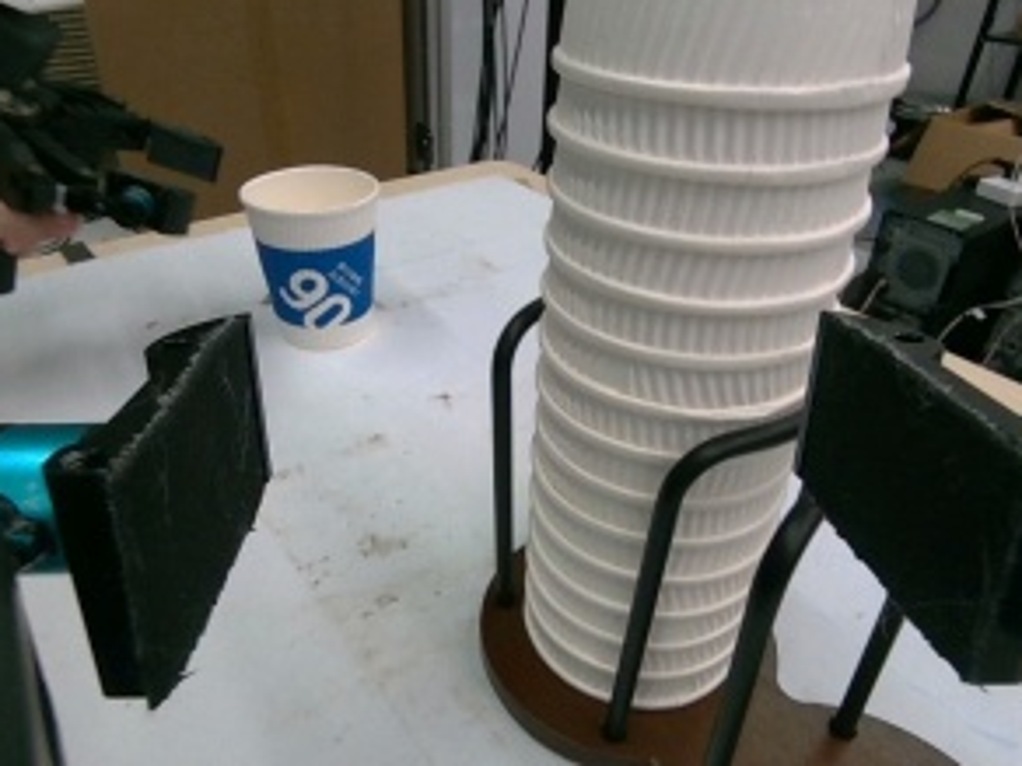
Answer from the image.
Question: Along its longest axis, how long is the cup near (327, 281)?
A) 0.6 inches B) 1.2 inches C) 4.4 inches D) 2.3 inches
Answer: C)

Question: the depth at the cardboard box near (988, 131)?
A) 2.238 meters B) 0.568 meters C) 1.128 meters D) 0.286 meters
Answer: A)

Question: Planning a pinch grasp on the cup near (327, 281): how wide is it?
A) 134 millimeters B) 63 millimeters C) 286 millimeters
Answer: B)

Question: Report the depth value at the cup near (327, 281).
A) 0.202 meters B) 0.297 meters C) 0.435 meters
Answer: C)

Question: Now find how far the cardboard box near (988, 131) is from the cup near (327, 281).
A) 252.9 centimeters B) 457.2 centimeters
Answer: A)

